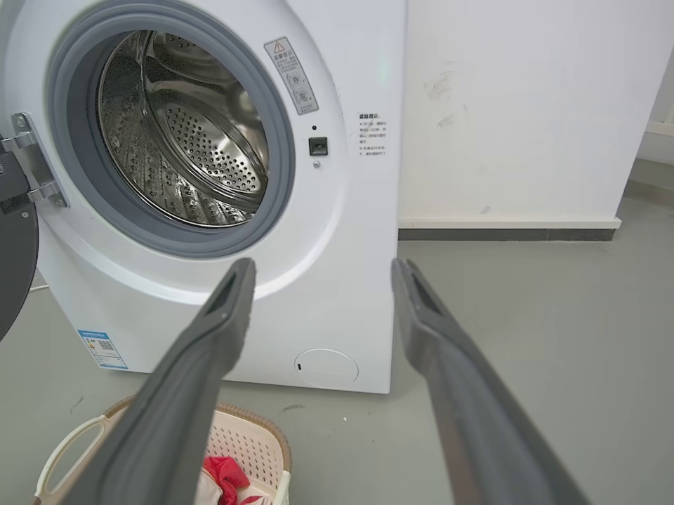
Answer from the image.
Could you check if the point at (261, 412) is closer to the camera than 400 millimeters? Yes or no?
No
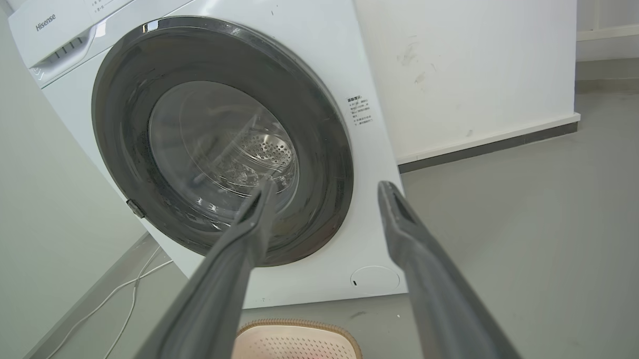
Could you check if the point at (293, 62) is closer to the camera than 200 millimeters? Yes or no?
No
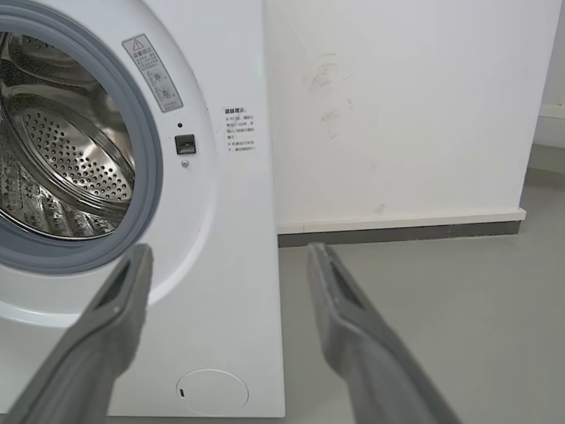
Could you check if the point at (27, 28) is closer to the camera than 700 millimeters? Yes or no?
Yes
